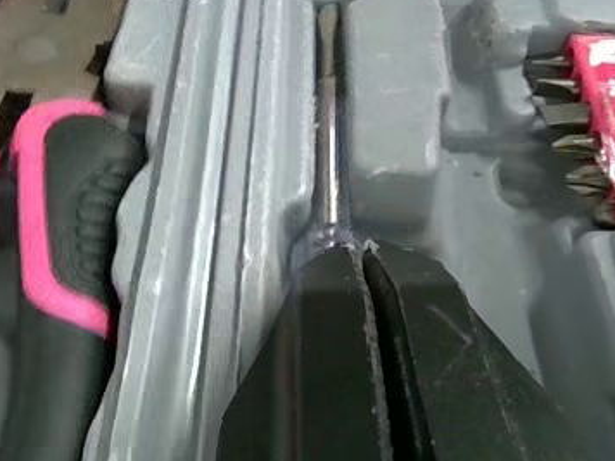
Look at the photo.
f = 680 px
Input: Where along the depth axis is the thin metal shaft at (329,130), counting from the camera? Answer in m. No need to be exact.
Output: 0.12m.
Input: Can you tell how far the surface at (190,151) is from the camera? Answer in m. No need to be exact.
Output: 0.11m.
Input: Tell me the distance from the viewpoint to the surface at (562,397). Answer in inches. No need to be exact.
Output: 4in.
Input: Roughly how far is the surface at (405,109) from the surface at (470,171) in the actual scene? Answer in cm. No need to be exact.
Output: 2cm.
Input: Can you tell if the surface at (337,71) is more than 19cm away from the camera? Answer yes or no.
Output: No.
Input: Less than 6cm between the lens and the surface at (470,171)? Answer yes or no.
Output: No.
